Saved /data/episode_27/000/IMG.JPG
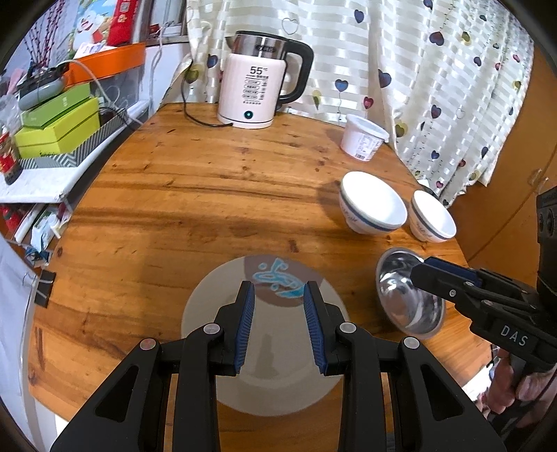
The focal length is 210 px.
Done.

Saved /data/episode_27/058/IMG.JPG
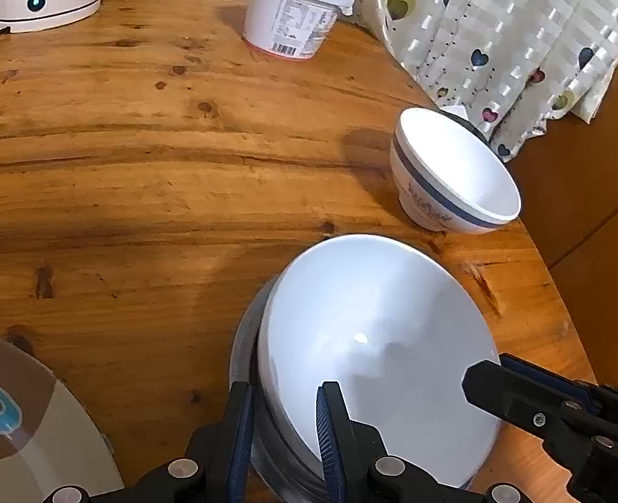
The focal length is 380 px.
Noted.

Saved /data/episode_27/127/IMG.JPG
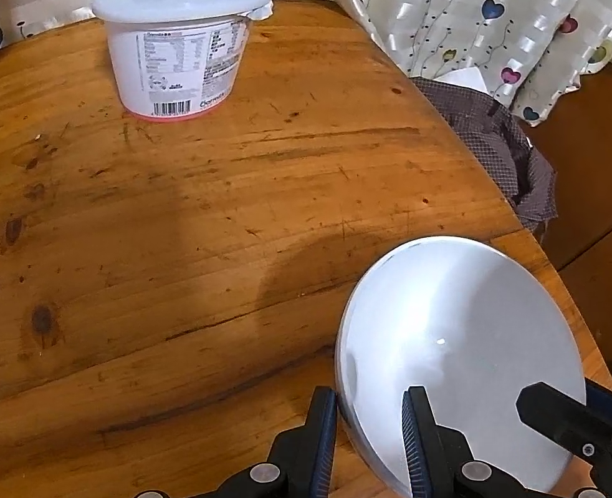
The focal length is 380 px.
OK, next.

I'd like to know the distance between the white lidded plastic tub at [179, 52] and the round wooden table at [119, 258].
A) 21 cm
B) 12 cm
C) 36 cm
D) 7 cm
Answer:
B) 12 cm
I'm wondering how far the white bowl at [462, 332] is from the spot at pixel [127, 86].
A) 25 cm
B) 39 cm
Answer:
A) 25 cm
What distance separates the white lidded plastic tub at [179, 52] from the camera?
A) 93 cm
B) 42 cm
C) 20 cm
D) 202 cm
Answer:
C) 20 cm
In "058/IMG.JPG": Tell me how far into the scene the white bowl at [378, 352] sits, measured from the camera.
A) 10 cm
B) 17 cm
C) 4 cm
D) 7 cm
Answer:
B) 17 cm
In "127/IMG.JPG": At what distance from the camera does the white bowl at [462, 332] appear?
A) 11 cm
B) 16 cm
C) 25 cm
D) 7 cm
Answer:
B) 16 cm
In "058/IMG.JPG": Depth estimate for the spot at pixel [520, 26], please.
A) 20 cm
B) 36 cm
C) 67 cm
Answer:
C) 67 cm
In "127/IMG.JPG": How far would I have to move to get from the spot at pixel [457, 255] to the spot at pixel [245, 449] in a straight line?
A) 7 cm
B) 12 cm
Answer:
B) 12 cm
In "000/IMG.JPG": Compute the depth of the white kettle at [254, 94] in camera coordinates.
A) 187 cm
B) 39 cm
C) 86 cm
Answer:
B) 39 cm
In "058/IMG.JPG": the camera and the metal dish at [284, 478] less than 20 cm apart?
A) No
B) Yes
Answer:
B) Yes
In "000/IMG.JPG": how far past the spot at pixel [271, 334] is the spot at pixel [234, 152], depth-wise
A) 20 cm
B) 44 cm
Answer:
A) 20 cm
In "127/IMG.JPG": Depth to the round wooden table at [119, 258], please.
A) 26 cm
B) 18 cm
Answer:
B) 18 cm
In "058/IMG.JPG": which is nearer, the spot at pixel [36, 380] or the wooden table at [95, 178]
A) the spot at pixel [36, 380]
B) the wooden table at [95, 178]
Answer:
A) the spot at pixel [36, 380]
